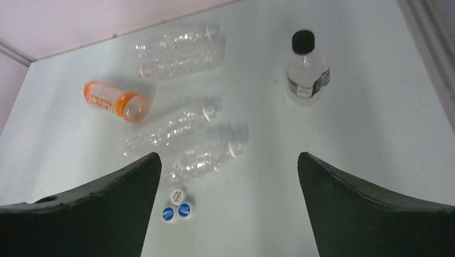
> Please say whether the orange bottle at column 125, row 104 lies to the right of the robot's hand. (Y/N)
N
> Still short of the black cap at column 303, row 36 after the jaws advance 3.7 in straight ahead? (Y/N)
Y
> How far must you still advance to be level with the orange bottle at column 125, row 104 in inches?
The orange bottle at column 125, row 104: 10.9 in.
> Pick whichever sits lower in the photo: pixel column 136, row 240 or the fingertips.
Pixel column 136, row 240 is lower in the photo.
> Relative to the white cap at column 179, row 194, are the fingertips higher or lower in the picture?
The fingertips are higher in the picture.
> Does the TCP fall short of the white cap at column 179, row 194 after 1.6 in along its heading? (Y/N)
Y
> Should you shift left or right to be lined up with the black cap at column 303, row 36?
right
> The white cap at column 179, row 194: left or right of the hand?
Left, I think.
